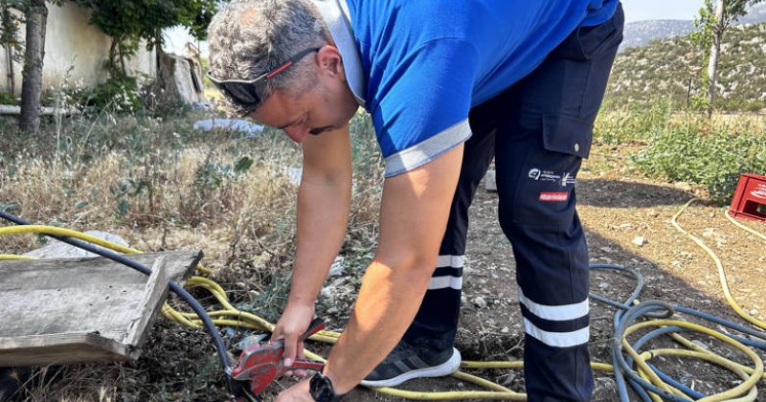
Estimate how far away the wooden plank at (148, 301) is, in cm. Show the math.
Endpoints: (164, 256), (128, 346)
Physical size ≈ 28.1 cm
Apparent size = √((164 - 128)² + (346 - 256)²) = 97 px
Focal length ≈ 520 px
Depth = focal length · physical size / apparent size = 520 · 28.1 / 97 = 150.6 cm
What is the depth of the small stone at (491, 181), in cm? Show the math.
Endpoints: (489, 168), (491, 192)
Physical size ≈ 22.3 cm
Apparent size = √((491 - 489)² + (192 - 168)²) = 24 px
Depth = focal length · physical size / apparent size = 520 · 22.3 / 24 = 483.2 cm
